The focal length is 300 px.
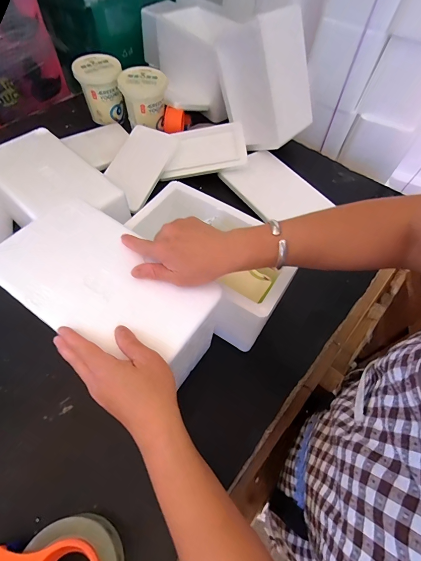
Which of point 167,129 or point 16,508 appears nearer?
point 16,508

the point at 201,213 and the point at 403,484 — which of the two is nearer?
the point at 403,484

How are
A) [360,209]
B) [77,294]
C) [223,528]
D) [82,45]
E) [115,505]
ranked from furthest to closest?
[82,45] → [115,505] → [77,294] → [360,209] → [223,528]

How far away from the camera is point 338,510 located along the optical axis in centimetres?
24.1

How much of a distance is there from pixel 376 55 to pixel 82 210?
29.53 inches

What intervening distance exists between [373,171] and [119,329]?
97.9 centimetres

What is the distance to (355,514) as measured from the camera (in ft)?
0.707

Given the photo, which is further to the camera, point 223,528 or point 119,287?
point 119,287

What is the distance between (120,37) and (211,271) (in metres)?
1.152

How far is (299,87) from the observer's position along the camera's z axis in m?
0.693

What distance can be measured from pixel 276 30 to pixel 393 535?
80.2 cm

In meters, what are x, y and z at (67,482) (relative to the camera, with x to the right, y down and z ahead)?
(-0.200, 0.281, 0.416)

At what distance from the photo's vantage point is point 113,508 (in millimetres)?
404

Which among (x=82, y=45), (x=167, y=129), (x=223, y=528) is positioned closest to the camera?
(x=223, y=528)

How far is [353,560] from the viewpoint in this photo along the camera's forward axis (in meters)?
0.202

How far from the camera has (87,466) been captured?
42.6cm

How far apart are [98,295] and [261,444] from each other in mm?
326

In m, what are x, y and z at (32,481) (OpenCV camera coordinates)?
(-0.249, 0.282, 0.420)

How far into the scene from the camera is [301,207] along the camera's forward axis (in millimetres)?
751

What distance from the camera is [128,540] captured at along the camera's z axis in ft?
1.268

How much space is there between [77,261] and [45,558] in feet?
1.129

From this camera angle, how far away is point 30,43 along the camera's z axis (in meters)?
0.840

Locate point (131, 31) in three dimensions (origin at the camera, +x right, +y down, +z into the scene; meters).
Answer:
(-0.288, -0.901, 1.084)
